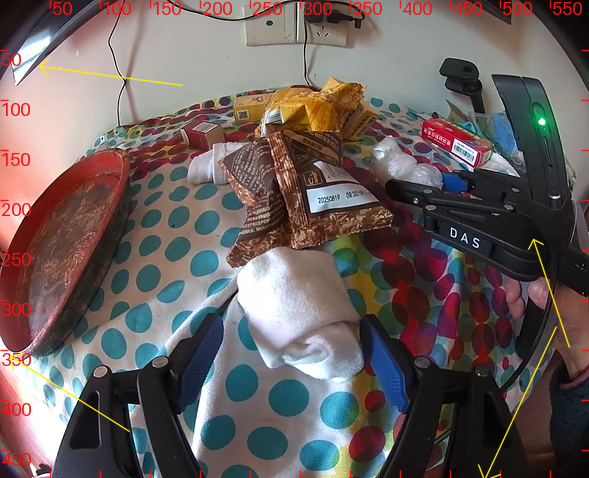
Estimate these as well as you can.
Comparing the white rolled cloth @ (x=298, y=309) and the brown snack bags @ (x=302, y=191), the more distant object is the brown snack bags.
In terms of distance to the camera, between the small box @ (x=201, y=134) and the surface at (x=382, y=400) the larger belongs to the small box @ (x=201, y=134).
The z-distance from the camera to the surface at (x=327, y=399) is 11.6 cm.
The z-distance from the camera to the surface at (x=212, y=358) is 9.6 cm.
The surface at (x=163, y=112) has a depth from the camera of 34.6 cm.
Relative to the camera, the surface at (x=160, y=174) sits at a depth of 23.4 cm.
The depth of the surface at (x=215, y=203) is 20.2 cm.
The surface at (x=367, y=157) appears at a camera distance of 24.6 cm.
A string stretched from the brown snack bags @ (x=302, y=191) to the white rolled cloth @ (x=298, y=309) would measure 6.7 cm.
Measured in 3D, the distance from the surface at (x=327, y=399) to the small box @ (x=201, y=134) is 29.8 cm.
